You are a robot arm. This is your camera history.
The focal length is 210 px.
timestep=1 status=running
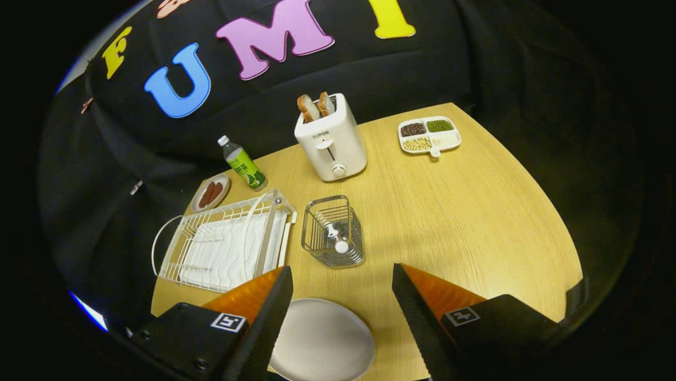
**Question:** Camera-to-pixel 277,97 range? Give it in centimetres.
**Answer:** 64.6cm

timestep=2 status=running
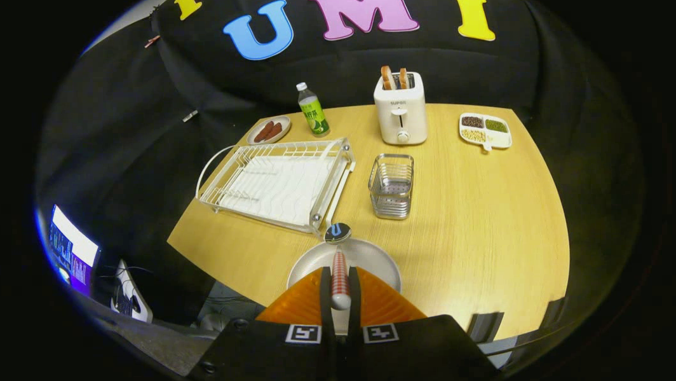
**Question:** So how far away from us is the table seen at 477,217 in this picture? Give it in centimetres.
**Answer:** 32.0cm

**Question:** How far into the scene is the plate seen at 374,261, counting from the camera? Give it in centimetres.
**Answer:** 32.1cm

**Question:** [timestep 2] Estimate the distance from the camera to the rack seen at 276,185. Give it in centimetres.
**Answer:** 54.5cm

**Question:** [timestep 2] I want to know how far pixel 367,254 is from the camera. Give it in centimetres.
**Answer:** 33.4cm

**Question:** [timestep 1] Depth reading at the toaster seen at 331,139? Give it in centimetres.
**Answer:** 40.0cm

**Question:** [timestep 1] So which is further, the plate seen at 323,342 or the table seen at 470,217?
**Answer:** The table

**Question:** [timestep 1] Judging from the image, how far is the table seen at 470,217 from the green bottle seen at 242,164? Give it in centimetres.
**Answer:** 54.6cm

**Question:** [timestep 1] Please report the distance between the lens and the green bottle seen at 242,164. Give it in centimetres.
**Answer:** 52.0cm

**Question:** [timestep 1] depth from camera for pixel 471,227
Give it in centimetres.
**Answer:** 27.8cm

